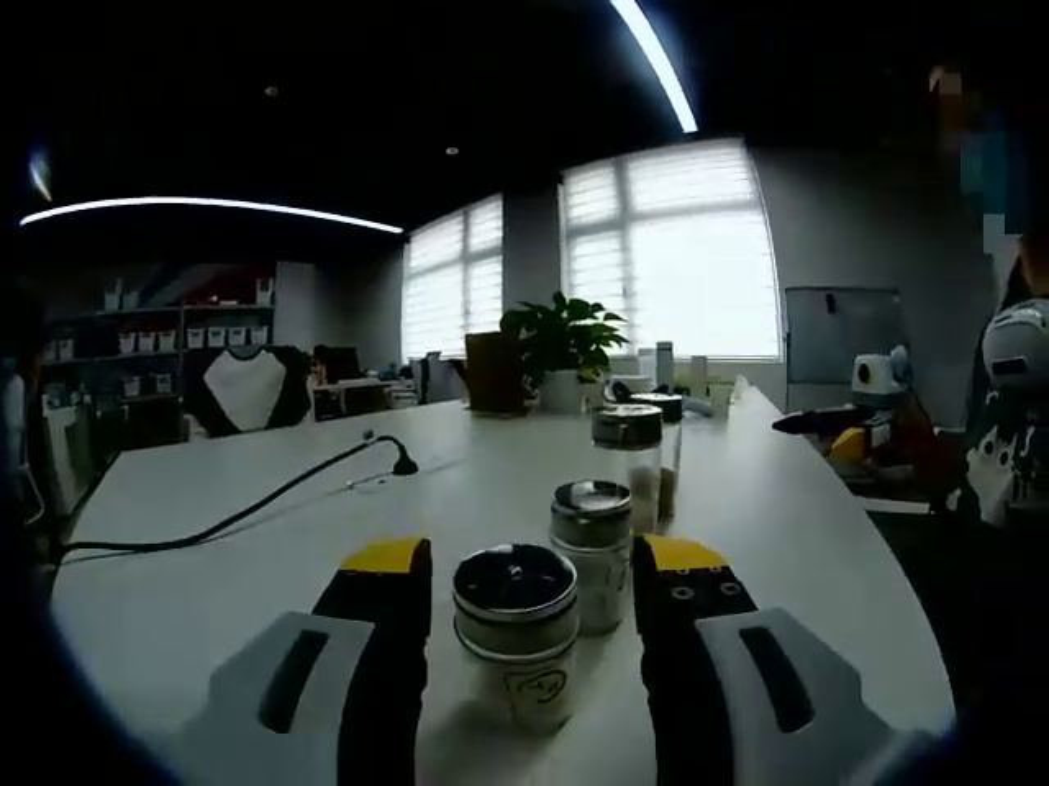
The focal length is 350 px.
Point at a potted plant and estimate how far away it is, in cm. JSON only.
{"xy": [566, 339], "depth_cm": 99.3}
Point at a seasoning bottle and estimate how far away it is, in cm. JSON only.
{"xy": [625, 429], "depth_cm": 23.3}
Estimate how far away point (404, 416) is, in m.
0.987
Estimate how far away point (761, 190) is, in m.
1.765
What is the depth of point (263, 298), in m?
3.309
